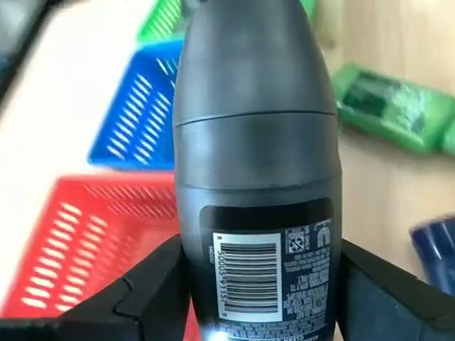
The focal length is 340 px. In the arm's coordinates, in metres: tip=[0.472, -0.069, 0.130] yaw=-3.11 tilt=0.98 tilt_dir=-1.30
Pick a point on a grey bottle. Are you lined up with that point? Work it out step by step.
Grey bottle: at (256, 177)
Spot straight below the gripper: (258, 249)
Offset right in the image ≈ 0.011 m
Offset up in the image ≈ -0.002 m
Image right, in the arm's axes = (cos(yaw), sin(yaw)) = (cos(-3.11), sin(-3.11)) = (-1.000, -0.032)
Image up, in the arm's axes = (-sin(yaw), cos(yaw)) = (0.032, -1.000)
Move = offset right · image right + offset up · image up = 0.011 · (-1.000, -0.032) + (-0.002) · (0.032, -1.000) = (-0.011, 0.002) m
Target = tip + move = (0.472, -0.069) + (-0.011, 0.002) = (0.461, -0.067) m
Length of the move = √((-0.011)² + 0.002²) = 0.011 m
Lined up (within 0.02 m)? 0.011 < 0.02, so yes
